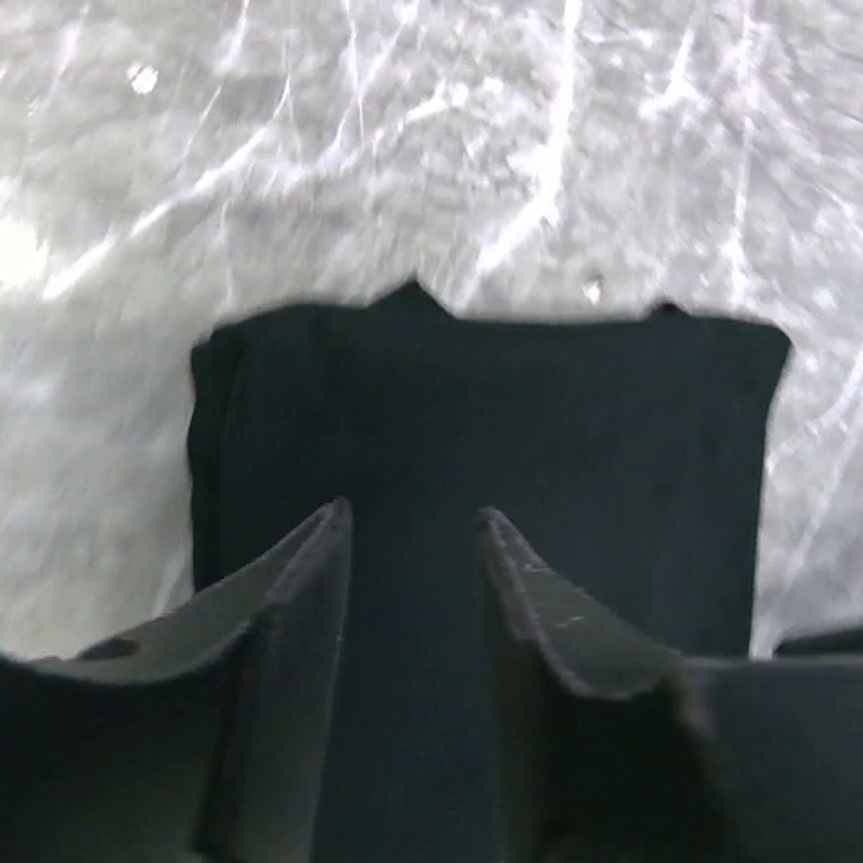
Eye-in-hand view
How far off is the black fabric at (612,433) from the hand's fingertips (centimeters)?

The black fabric at (612,433) is located 16.7 centimeters from the end effector's fingertips.

